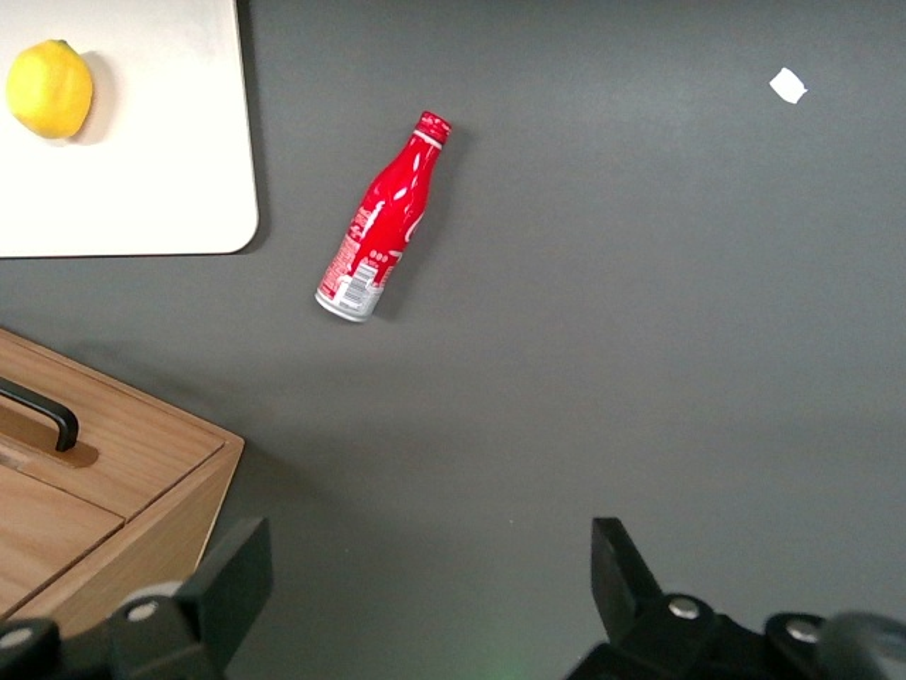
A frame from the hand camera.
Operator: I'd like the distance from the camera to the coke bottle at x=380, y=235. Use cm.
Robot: 46cm
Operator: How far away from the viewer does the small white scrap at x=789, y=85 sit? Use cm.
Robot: 46cm
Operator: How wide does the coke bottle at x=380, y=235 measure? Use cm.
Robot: 5cm
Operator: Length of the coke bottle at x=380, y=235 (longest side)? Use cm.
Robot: 19cm
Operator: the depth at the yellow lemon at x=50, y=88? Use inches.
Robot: 18in
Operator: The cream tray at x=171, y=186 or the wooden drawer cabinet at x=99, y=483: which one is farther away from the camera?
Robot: the cream tray
